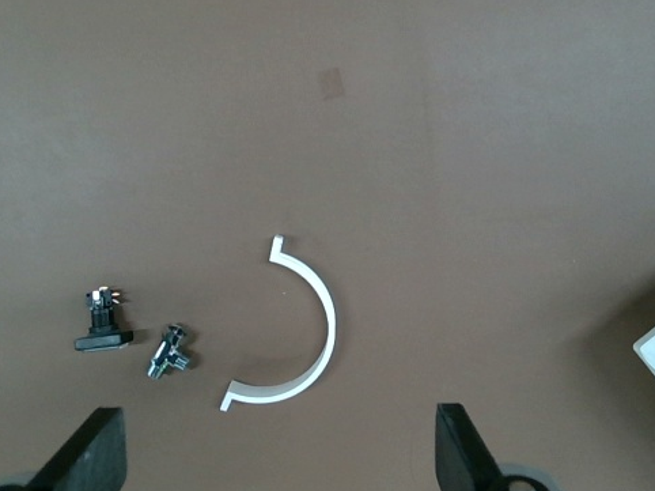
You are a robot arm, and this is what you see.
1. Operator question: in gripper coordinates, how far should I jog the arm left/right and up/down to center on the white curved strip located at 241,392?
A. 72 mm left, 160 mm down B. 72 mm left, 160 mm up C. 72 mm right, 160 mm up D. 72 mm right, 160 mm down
A.
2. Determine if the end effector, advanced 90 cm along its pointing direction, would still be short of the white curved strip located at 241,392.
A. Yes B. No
B.
